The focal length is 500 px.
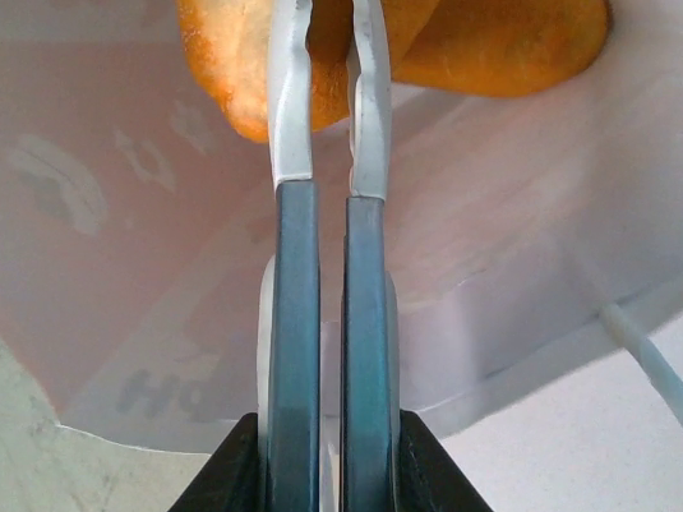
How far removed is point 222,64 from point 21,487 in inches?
16.21

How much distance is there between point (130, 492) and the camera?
0.339 m

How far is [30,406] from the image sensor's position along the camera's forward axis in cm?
41.0

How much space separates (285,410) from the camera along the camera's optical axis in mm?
74

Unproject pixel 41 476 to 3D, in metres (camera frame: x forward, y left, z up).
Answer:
(0.381, 0.238, -0.176)

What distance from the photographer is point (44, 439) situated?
392 mm

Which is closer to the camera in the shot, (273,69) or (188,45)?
(273,69)

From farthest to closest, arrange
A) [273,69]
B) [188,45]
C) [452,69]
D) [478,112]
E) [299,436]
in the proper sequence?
[478,112] → [452,69] → [188,45] → [273,69] → [299,436]

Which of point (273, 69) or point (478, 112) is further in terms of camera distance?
point (478, 112)

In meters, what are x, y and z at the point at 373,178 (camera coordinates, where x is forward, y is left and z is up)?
(0.092, -0.006, 0.014)

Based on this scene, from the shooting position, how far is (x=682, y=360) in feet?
0.744

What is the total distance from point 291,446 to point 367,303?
0.025 meters

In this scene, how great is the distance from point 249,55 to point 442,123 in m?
0.151

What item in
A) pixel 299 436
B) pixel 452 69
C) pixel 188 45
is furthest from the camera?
pixel 452 69

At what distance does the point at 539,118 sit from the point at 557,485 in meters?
0.174

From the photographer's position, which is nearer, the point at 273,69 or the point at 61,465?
the point at 273,69

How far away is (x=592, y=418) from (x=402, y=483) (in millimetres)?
198

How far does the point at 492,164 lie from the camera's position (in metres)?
0.253

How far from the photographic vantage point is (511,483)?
0.240 m

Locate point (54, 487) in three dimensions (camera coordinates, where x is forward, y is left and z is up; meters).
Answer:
(0.372, 0.223, -0.179)

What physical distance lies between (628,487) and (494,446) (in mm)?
58

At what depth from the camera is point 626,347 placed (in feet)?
0.764

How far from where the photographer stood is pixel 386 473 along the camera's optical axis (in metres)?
0.070
